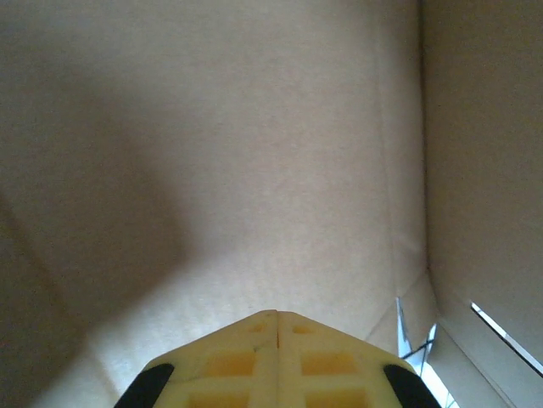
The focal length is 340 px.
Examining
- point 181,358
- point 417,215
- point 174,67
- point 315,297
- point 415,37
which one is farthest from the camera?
point 417,215

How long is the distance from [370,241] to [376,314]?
2.03 inches

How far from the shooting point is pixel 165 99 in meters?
0.097

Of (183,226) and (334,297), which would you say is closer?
(183,226)

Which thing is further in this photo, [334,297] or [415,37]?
[415,37]

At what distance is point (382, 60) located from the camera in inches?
6.83

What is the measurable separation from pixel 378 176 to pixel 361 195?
0.019 m

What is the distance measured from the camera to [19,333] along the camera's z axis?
80 mm

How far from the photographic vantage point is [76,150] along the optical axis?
0.083m

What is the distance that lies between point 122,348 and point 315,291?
0.293 ft

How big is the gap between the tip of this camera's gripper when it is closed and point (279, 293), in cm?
5.0

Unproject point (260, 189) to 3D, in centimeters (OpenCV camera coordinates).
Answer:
(-0.4, -0.6, 12.8)

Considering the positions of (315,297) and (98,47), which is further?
(315,297)

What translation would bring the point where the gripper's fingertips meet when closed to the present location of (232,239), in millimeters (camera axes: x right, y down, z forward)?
(-15, -22, 28)

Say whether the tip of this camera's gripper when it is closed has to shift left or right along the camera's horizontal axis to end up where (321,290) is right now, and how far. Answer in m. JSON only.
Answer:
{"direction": "right", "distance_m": 0.023}

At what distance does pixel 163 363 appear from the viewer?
0.065 metres

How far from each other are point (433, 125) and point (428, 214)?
2.55 inches

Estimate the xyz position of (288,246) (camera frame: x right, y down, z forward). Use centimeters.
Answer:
(0.8, 1.7, 14.2)

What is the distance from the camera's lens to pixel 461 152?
18.9 centimetres

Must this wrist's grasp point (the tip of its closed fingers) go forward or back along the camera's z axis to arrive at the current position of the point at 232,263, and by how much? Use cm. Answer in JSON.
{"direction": "forward", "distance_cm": 2.9}

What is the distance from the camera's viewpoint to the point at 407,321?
24.4cm

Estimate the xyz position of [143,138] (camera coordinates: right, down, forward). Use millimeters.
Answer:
(-35, -19, 94)

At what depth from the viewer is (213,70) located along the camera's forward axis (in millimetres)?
106

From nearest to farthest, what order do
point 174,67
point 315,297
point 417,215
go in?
1. point 174,67
2. point 315,297
3. point 417,215

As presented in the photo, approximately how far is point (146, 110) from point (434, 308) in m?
0.278

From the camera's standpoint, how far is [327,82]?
5.74 inches

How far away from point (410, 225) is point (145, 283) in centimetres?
17.9
